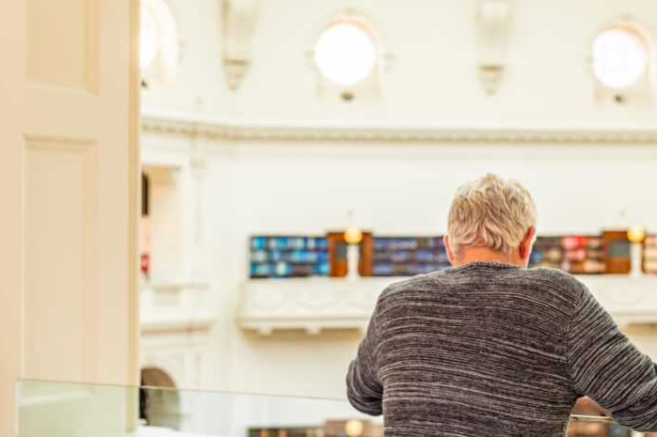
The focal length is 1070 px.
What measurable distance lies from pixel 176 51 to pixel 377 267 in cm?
495

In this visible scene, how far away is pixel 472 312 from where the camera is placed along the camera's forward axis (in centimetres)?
215

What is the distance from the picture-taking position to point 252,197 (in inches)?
710

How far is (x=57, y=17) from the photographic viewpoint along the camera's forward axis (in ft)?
10.9

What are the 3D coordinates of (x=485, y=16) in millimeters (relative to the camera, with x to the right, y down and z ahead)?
(2649, -3421, 18120)

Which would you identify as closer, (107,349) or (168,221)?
(107,349)

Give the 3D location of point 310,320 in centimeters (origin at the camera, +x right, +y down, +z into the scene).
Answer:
(-30, 169, 1756)

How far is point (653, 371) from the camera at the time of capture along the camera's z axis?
2050 millimetres

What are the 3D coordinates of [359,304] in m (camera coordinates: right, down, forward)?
(0.51, 1.42, 17.72)

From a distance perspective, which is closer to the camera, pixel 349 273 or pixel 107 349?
pixel 107 349

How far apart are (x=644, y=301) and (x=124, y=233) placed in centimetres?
1622

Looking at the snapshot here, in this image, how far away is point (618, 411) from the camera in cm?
207

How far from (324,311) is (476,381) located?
51.0ft

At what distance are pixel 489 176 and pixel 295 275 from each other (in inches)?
618

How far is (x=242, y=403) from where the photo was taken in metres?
2.78

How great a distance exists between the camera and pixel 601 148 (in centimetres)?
1897

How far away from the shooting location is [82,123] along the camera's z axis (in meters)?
3.34

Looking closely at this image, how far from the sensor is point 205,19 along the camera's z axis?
689 inches

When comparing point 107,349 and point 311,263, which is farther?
point 311,263

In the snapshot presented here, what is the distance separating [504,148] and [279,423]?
1622cm

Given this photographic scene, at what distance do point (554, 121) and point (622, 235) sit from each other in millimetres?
2334
